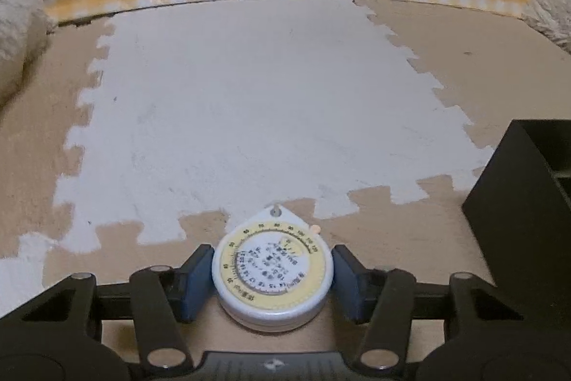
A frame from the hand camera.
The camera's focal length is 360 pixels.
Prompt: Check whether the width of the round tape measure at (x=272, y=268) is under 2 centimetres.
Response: no

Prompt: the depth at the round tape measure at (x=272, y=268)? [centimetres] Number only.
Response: 13.5

